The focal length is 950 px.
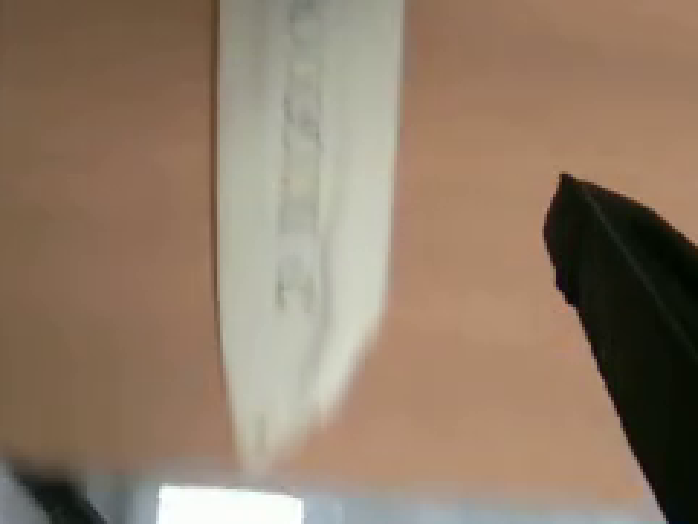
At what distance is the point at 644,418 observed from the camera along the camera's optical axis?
11.2 cm

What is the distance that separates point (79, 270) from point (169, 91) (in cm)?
5.1

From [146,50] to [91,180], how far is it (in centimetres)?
3.6

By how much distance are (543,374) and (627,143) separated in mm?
62

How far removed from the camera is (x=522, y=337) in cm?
25.9

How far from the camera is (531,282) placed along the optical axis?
0.844 feet

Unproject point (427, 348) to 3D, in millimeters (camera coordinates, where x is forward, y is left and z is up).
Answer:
(254, -18, -22)

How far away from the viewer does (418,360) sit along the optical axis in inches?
10.01

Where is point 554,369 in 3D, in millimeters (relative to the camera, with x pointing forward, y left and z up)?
(262, -50, -27)

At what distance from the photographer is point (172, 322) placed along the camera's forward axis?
0.239m

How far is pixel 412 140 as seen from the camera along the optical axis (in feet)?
0.812

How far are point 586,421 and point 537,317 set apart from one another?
0.031 meters

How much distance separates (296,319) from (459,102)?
0.068 m

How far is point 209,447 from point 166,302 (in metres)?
0.040

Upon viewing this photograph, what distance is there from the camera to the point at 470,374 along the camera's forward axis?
0.844 ft

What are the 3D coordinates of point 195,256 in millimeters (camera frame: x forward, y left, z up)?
(237, 39, 2)

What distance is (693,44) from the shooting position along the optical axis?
0.262 meters

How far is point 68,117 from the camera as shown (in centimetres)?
22.9
